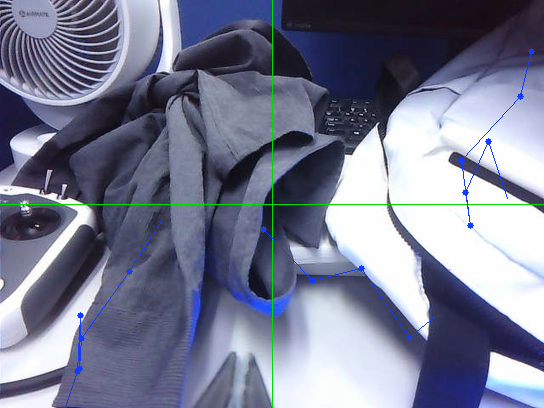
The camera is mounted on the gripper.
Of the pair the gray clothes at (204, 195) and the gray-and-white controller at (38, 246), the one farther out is the gray-and-white controller.
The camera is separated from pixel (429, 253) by 0.246m.
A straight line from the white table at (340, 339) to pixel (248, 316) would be 0.074m long.
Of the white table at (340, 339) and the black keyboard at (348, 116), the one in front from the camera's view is the white table.
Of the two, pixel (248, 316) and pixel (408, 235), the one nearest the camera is pixel (408, 235).
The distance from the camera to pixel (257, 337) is 0.292m.
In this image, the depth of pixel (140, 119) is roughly 0.348m.
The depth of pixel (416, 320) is 0.243m.
